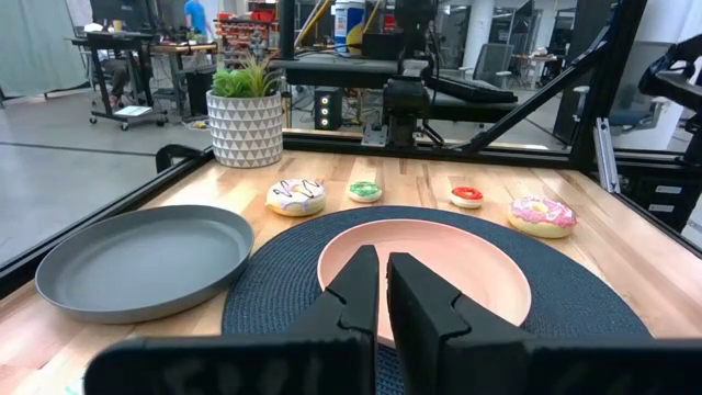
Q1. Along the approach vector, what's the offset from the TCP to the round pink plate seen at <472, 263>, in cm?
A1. 24.3 cm

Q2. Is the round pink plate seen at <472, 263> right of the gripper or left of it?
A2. right

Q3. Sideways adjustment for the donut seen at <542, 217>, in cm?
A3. right by 24.4 cm

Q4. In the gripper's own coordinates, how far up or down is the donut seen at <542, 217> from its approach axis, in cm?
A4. down by 12.9 cm

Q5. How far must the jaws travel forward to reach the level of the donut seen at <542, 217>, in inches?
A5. 13.7 in

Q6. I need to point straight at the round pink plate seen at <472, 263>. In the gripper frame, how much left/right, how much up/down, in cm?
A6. right by 11.7 cm / down by 14.0 cm

